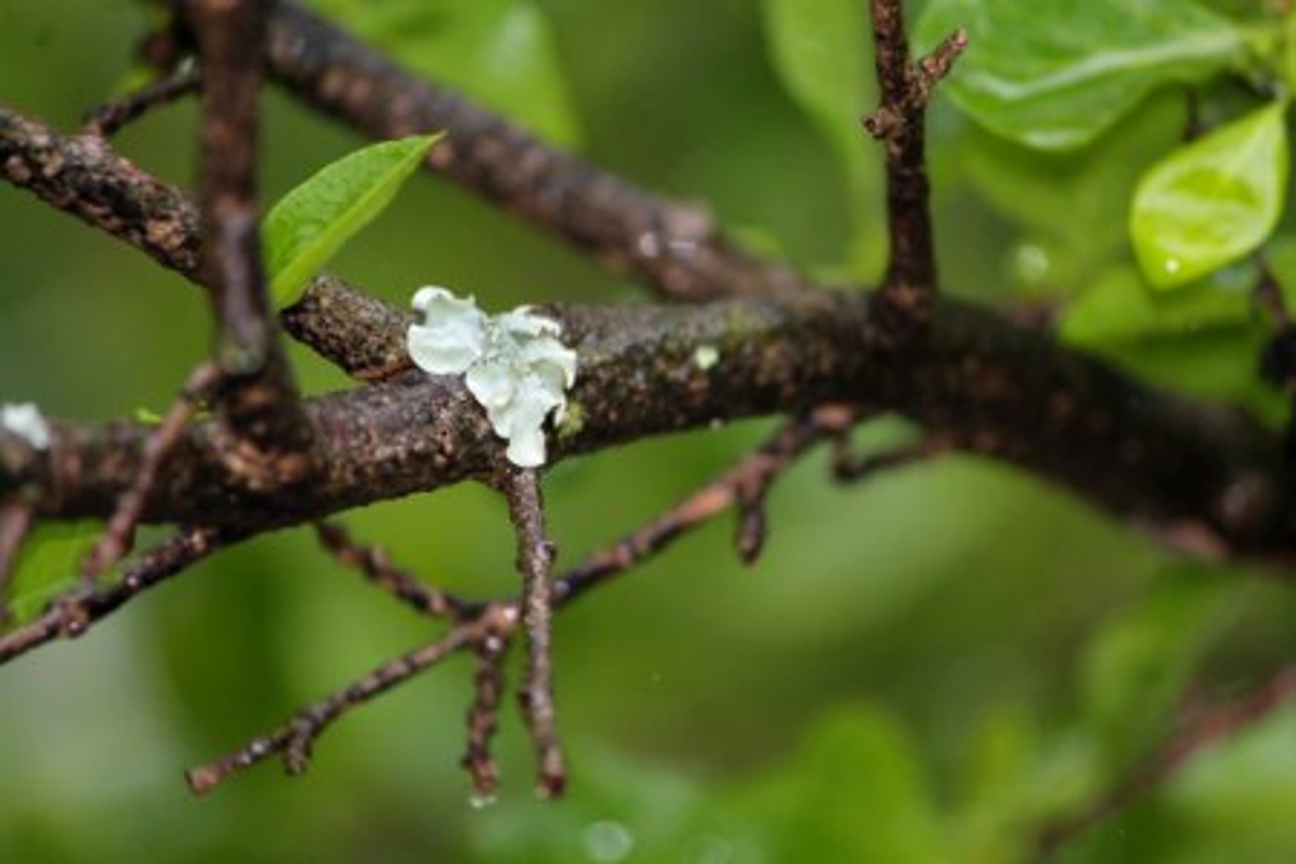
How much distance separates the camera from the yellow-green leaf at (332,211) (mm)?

297

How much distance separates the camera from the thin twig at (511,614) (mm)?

331

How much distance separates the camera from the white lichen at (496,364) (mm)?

299

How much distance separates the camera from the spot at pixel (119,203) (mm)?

299

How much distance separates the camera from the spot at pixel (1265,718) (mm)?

465

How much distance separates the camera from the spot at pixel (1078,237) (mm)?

402

